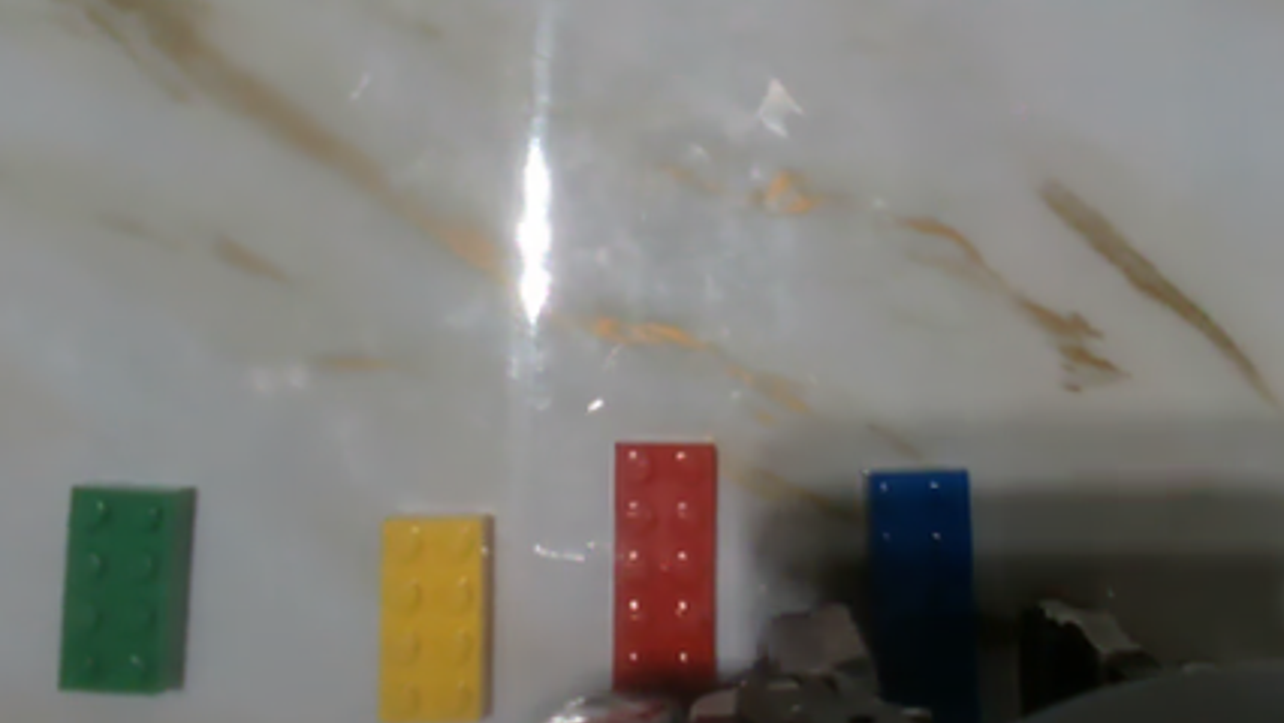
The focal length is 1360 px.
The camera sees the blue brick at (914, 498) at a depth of 0.219 m.
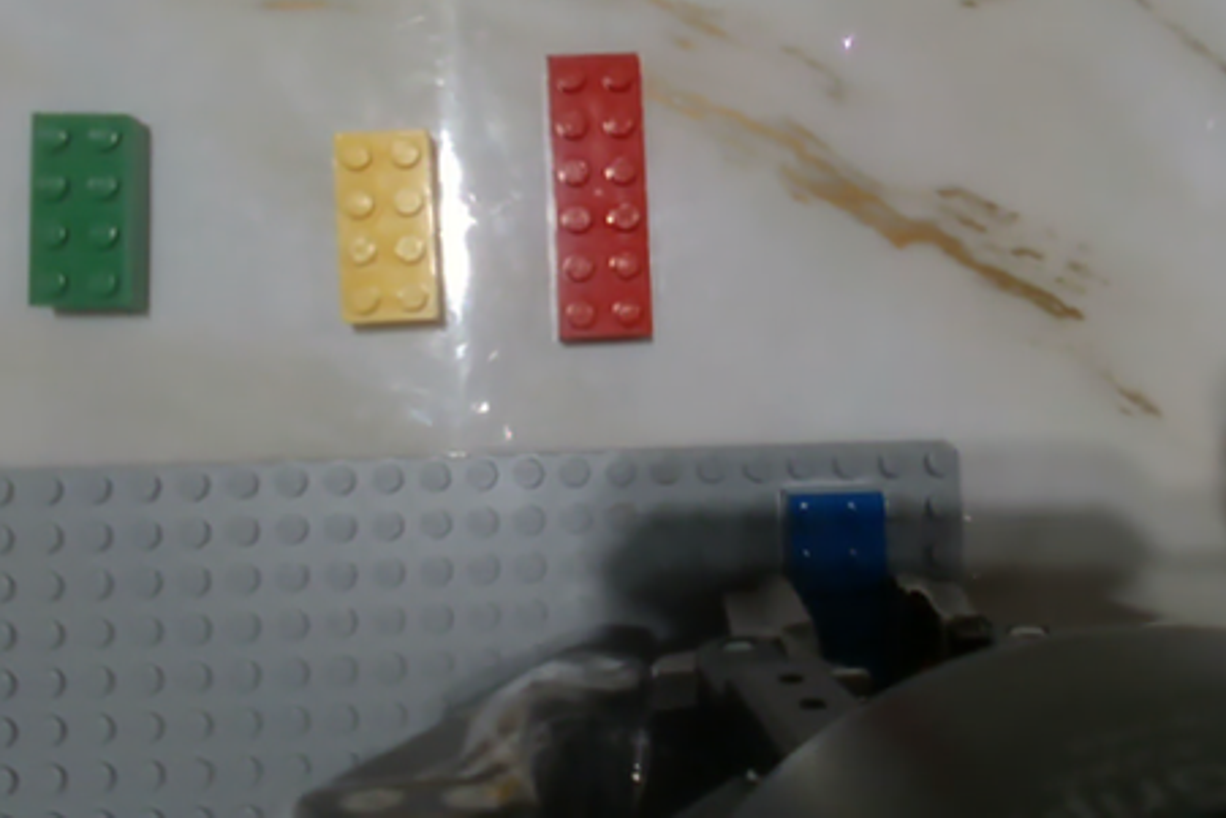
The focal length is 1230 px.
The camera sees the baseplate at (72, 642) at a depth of 0.205 m.
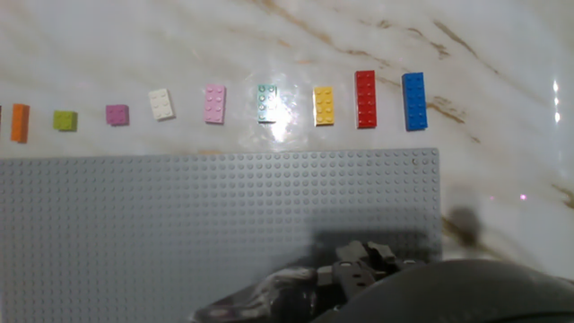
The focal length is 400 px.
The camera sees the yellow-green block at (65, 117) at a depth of 0.347 m.
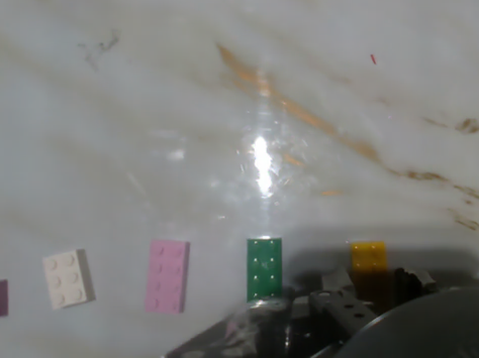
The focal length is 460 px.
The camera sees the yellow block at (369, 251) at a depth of 0.218 m.
